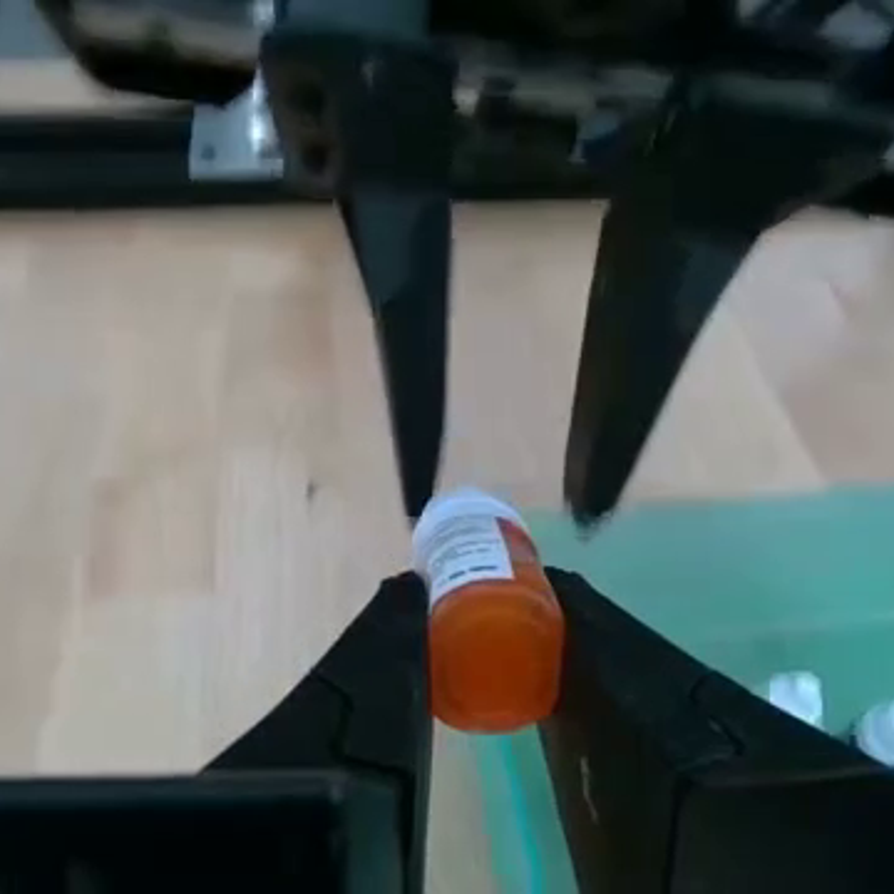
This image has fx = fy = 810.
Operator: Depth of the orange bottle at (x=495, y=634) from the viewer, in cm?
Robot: About 9.1 cm
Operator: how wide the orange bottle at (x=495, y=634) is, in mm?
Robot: About 15 mm
